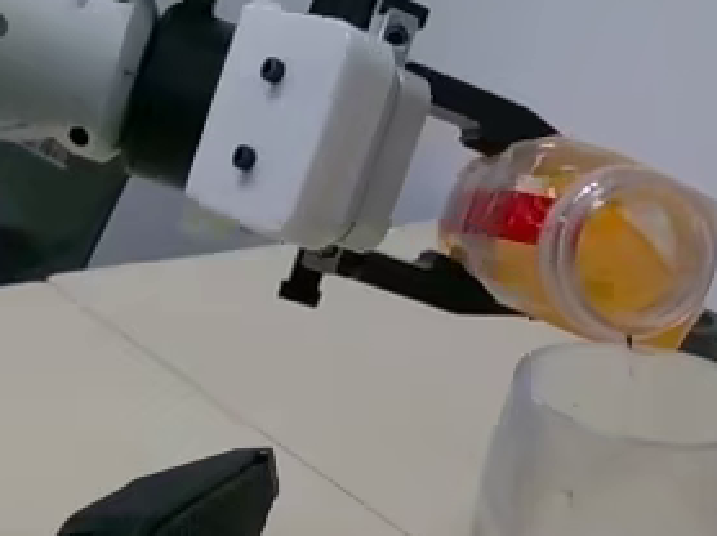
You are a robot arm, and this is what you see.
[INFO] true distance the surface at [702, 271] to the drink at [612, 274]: 2.3 cm.
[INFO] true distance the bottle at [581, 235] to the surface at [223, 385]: 37.9 cm.
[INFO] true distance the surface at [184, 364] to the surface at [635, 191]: 41.2 cm.
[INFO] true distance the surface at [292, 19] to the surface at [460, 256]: 8.7 cm.
